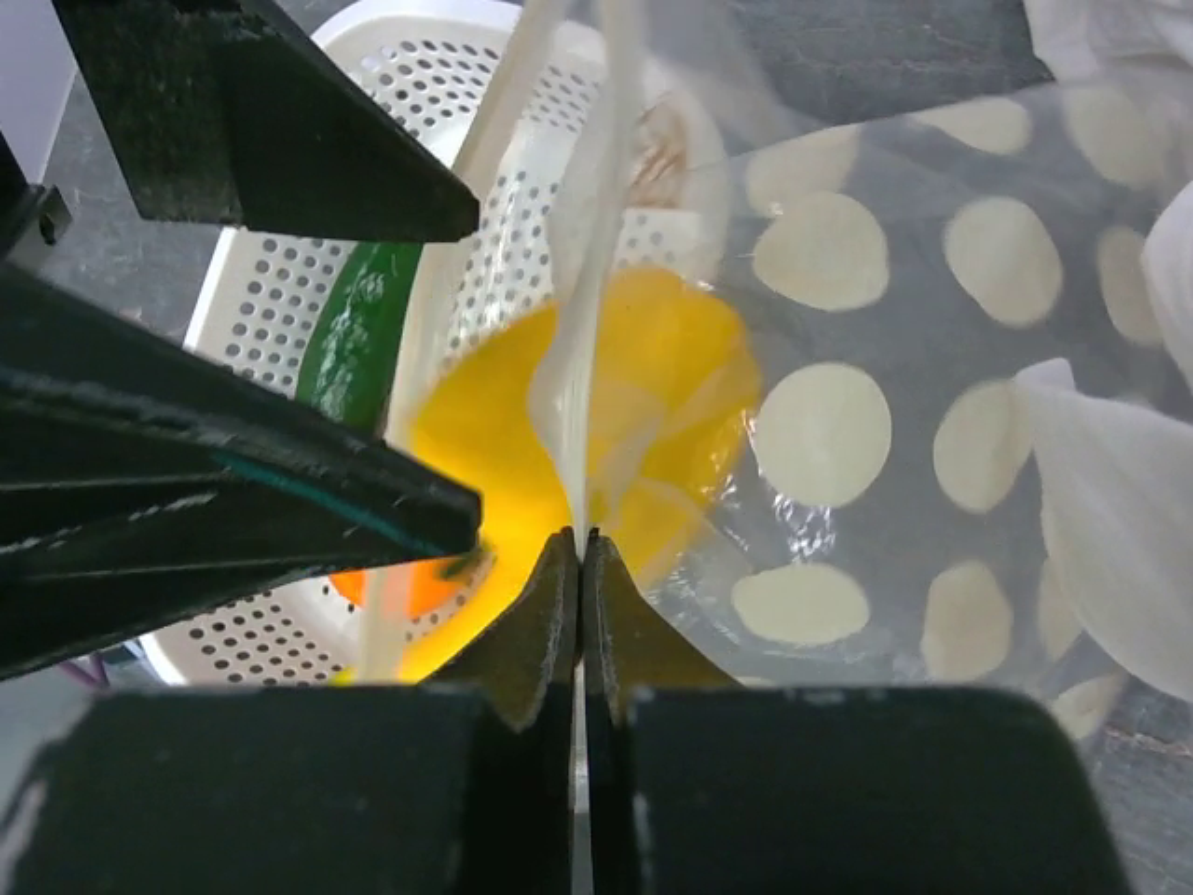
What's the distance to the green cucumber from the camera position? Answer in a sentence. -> The estimated depth of the green cucumber from the camera is 380 mm.
